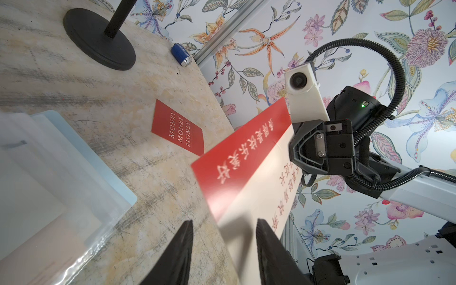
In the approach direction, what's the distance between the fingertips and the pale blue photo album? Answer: Approx. 11.4 cm
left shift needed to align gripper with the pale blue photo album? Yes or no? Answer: Yes
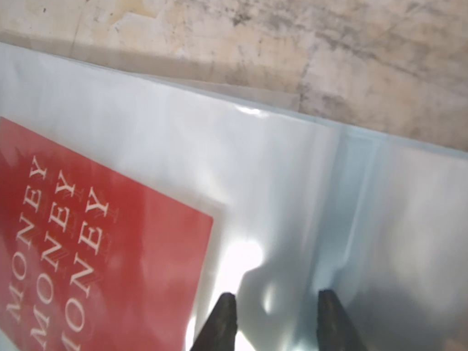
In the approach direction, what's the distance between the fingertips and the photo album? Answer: Approx. 1.8 cm
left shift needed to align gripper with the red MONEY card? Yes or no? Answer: Yes
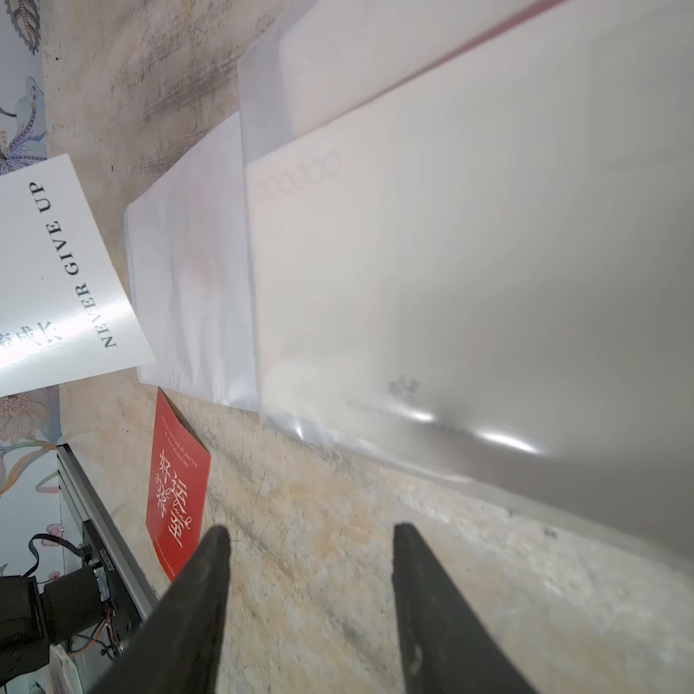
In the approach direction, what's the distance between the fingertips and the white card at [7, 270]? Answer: Approx. 9.7 cm
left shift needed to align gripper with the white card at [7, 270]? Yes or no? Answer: Yes
